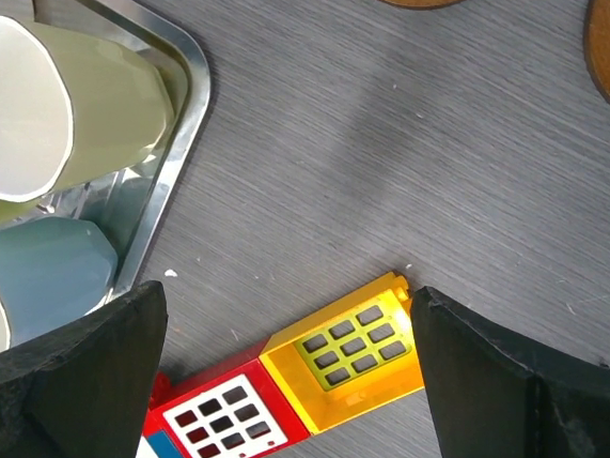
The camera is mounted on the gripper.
- dist the surface at (230, 188) to the surface at (144, 341): 0.192 metres
- distance from camera to the surface at (144, 136): 0.266 metres
- the surface at (106, 277) z distance from camera: 0.324 metres
- estimated depth of the surface at (66, 183): 0.220 metres
- farther from viewpoint the surface at (144, 341) vs the surface at (433, 155): the surface at (433, 155)
- measured depth of the surface at (230, 188): 0.308 metres
